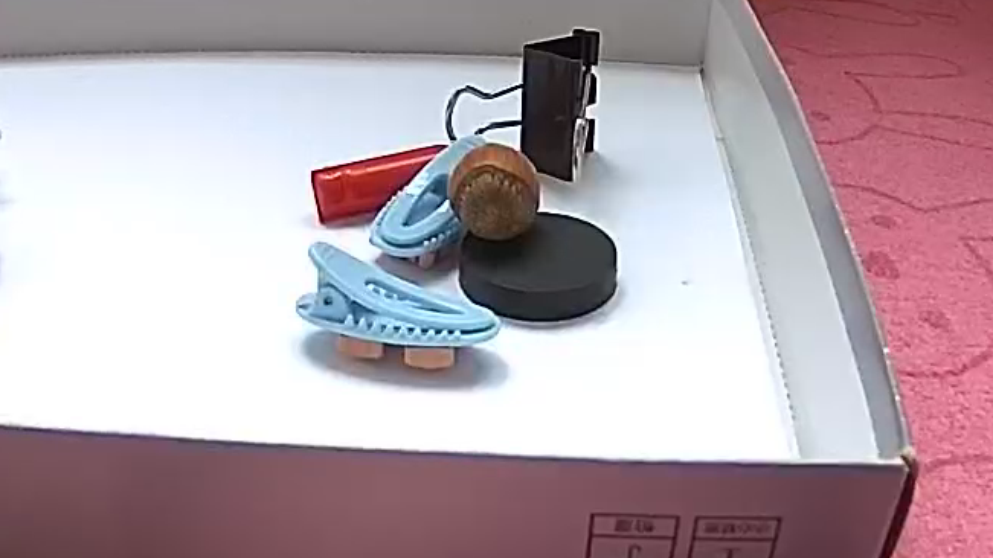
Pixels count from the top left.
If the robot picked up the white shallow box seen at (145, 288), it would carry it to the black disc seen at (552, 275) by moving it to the right in the frame.
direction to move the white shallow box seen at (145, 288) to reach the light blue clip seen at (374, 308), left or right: right
